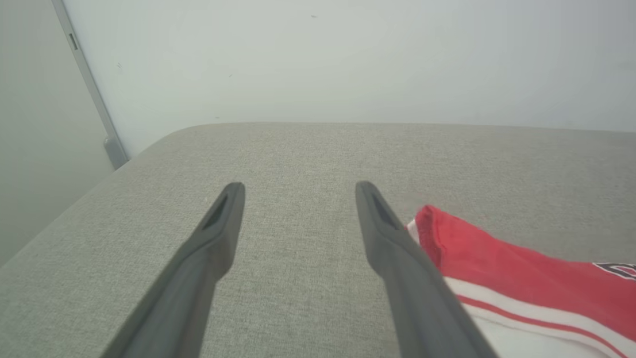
the point at (162, 49) distance to camera = 0.669 meters
the point at (59, 138) camera depth = 0.661 meters
Euclidean the point at (162, 49)–the point at (59, 138) = 0.342 meters
farther of the point at (573, 172) and the point at (94, 7) = the point at (94, 7)
the point at (544, 15) camera depth = 0.526 meters
